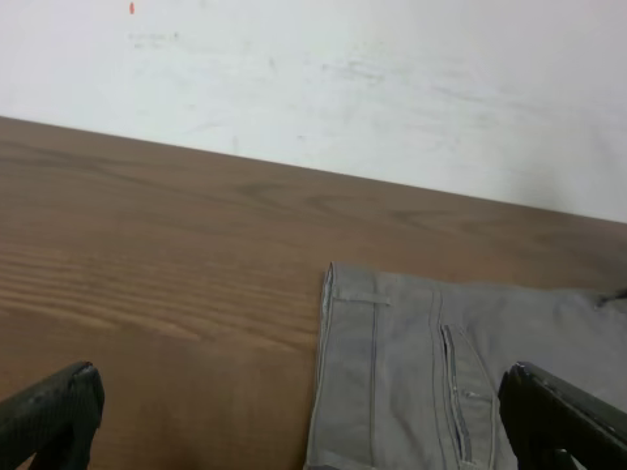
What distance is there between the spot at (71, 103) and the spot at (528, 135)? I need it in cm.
approx. 60.6 cm
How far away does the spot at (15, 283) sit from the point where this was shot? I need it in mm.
approx. 315 mm
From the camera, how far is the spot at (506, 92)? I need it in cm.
approx. 55.4 cm
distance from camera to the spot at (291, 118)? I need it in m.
approx. 0.555 m
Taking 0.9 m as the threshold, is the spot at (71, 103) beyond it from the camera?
nope
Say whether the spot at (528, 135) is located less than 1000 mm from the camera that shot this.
yep
